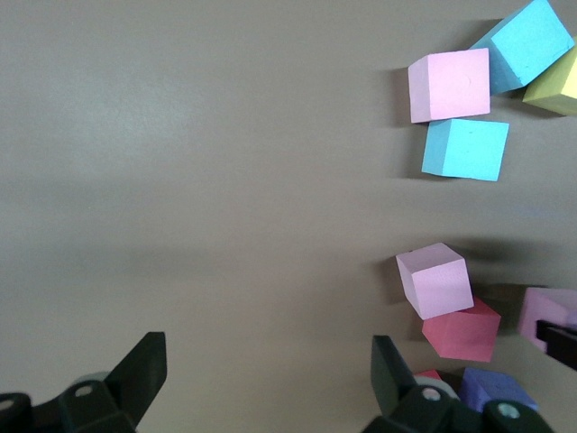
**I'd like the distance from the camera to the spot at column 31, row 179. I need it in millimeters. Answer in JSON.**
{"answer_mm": 428}

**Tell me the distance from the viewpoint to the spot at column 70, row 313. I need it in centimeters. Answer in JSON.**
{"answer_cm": 46.3}

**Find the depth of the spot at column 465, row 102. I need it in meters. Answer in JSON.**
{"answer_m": 0.348}

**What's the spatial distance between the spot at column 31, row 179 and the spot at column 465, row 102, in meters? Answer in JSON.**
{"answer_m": 0.507}

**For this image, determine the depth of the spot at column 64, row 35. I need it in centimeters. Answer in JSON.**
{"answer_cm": 39.4}

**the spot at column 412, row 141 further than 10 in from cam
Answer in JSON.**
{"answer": true}

